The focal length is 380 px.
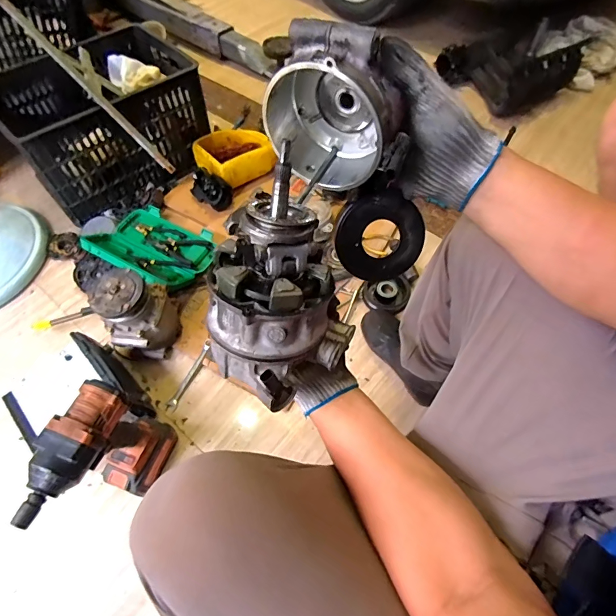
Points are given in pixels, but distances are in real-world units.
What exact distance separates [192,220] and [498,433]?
0.960 metres

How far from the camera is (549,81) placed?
1.387 metres

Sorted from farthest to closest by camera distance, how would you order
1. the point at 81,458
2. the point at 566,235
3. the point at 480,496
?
the point at 81,458 > the point at 480,496 > the point at 566,235

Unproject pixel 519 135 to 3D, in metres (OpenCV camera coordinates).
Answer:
(0.771, -0.630, 1.395)

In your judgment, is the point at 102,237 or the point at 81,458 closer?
the point at 81,458

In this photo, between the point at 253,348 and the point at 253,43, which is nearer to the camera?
the point at 253,348

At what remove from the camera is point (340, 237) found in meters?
0.397

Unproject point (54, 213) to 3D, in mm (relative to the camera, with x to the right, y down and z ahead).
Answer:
(-752, -280, 1133)

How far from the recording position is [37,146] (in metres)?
0.896

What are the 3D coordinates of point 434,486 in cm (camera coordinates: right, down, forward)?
(10.9, 15.3, 32.8)

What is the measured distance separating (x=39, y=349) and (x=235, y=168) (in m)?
0.677

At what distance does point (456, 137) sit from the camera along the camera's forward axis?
1.034 feet

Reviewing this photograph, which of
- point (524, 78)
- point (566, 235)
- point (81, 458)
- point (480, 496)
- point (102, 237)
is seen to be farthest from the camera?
point (524, 78)

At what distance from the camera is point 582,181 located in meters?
1.407

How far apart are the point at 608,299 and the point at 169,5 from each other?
1.930 metres

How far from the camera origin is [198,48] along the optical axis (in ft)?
5.308

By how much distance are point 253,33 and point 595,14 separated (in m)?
1.692

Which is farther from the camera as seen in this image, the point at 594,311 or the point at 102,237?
the point at 102,237

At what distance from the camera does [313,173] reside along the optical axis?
1.256 feet

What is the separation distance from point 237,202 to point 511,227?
37.21 inches

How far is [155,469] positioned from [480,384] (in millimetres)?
616

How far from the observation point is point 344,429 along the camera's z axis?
14.62 inches

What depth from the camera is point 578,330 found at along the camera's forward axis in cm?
37.2
